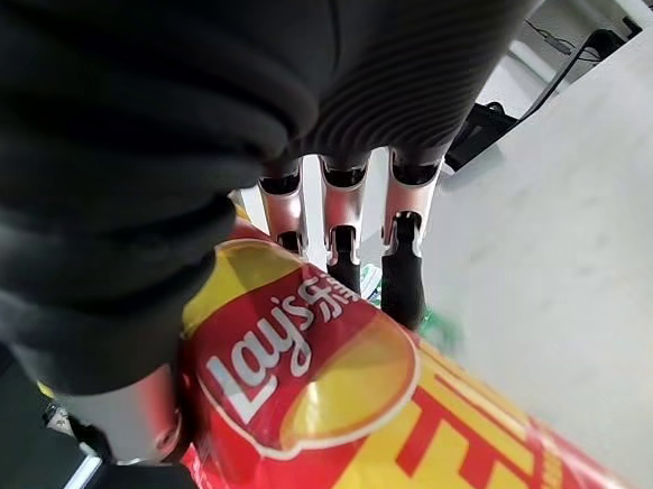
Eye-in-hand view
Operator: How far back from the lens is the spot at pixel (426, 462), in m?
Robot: 0.072
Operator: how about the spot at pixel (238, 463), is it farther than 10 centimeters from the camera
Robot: no
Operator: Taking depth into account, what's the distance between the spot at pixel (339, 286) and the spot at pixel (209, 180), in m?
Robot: 0.057
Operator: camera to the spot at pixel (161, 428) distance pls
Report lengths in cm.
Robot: 7.7
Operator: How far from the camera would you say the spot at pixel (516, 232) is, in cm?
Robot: 39.3
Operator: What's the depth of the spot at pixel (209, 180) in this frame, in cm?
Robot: 6.0
